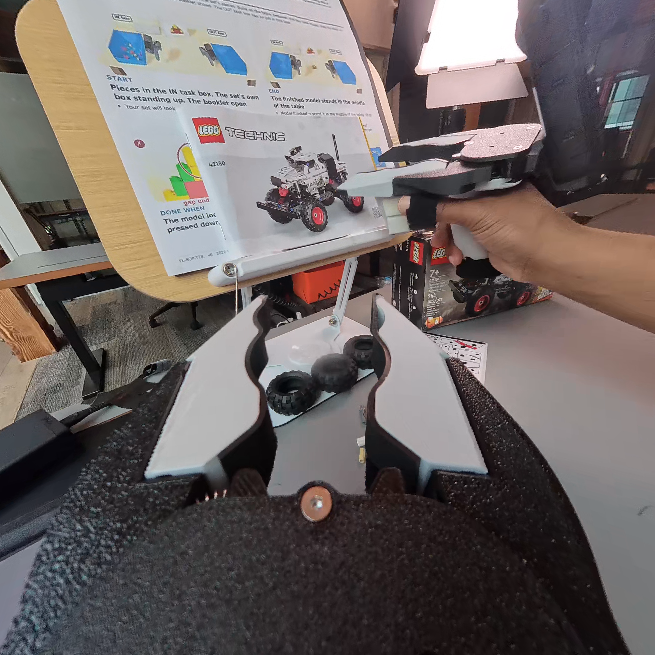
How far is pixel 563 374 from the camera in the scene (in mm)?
319

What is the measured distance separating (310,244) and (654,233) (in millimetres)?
920

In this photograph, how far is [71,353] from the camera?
1.85m

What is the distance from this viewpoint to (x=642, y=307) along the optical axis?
20.2 cm

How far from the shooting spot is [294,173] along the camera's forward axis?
10.70 inches

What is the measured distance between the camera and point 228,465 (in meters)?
0.06

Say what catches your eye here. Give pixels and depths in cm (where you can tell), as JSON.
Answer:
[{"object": "sticker sheet", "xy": [461, 351]}, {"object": "instruction booklet", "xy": [283, 184], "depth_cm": 26.5}, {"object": "grey desk", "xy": [553, 407], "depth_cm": 28.0}, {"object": "stand", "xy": [308, 340], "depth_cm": 41.9}]

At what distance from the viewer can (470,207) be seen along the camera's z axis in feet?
0.72

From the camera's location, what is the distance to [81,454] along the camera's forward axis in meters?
0.28

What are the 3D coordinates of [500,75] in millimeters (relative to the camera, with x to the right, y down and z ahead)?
(314, -456, 498)

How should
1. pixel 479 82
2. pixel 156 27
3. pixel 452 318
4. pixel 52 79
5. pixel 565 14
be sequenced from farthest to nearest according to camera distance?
pixel 479 82
pixel 452 318
pixel 156 27
pixel 52 79
pixel 565 14

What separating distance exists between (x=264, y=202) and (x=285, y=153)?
5.9 centimetres

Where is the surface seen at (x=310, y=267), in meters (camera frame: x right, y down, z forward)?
(-0.017, -0.063, 0.289)

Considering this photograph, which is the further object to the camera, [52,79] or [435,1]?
[435,1]

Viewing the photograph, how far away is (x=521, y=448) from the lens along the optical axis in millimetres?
66

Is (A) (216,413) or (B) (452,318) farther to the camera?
(B) (452,318)

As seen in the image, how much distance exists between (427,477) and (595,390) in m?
0.35

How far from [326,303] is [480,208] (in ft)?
6.62
